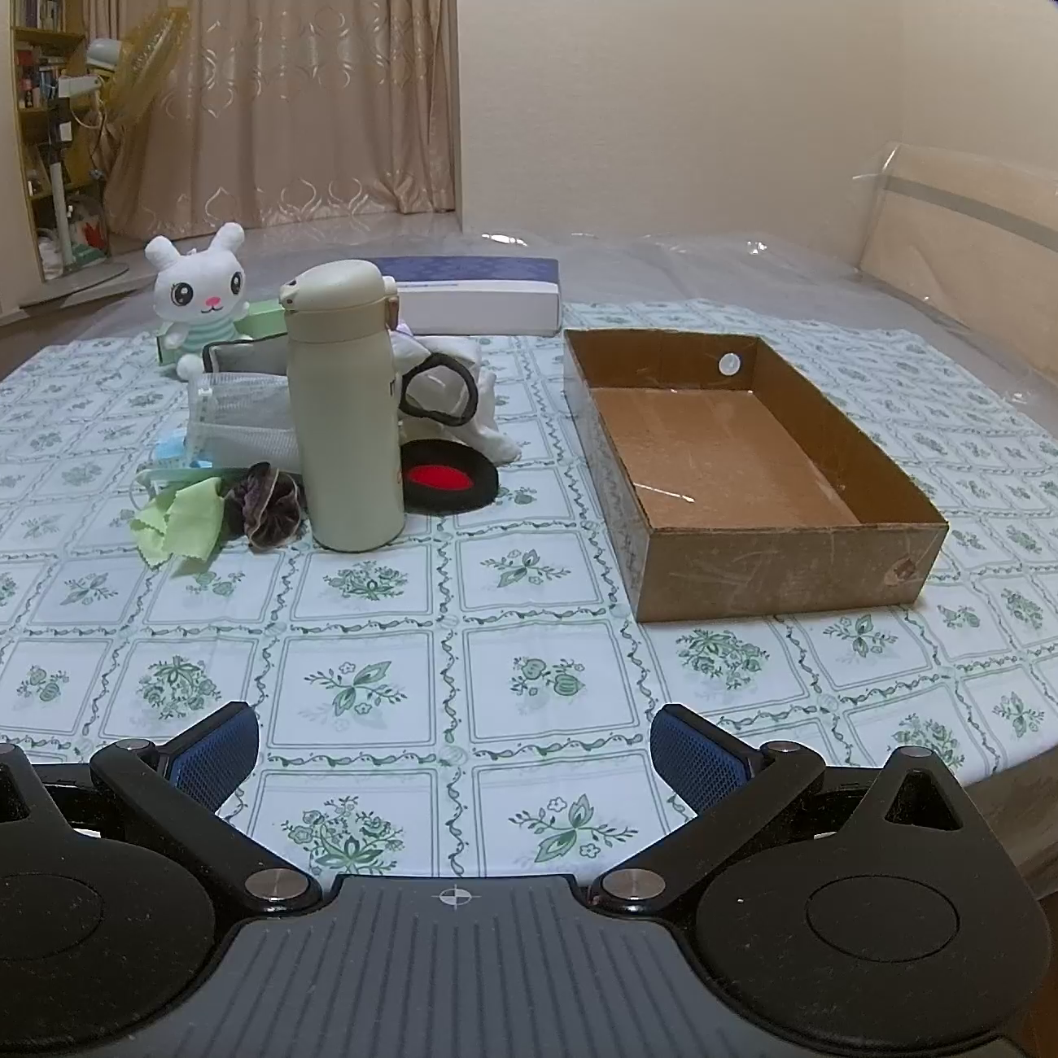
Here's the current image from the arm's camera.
**Question:** How wide do my fingers need to spread to hold the bottle at <340, 310> in millimetres? Say it as you would aloud.
**Answer:** sixty-four millimetres

